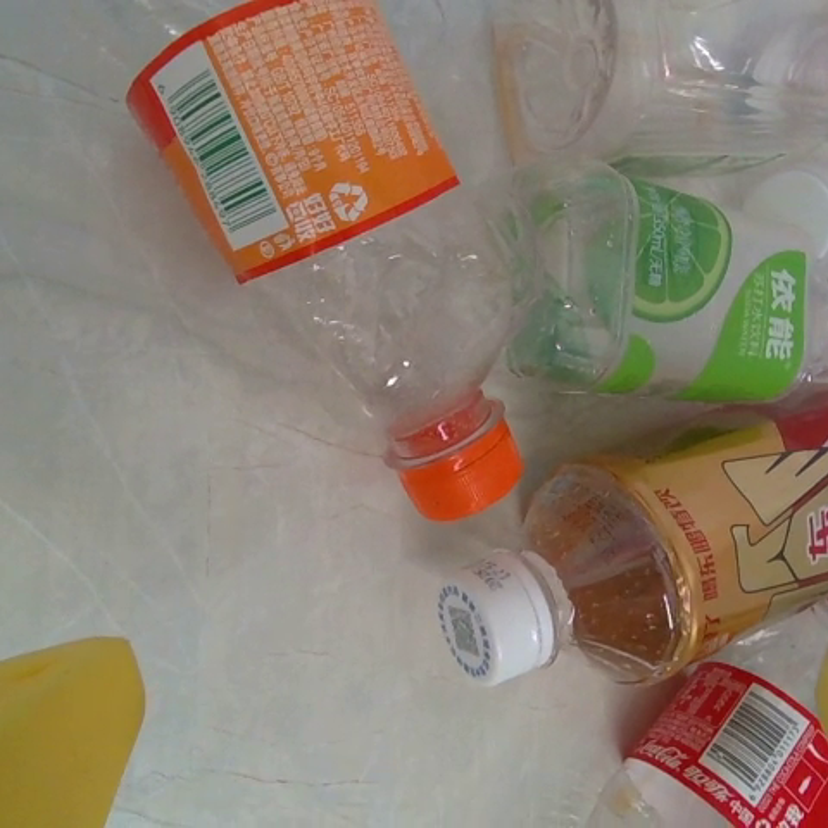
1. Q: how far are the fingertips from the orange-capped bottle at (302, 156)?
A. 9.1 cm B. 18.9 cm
A
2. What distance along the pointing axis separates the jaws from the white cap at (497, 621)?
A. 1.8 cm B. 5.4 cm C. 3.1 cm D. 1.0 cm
B
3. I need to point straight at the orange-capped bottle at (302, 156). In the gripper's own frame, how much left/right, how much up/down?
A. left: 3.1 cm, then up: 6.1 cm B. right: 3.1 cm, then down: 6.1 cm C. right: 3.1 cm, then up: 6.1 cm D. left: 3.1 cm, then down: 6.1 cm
A
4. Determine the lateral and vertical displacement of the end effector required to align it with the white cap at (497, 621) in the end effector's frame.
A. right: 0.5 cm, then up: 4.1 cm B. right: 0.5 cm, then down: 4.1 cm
B
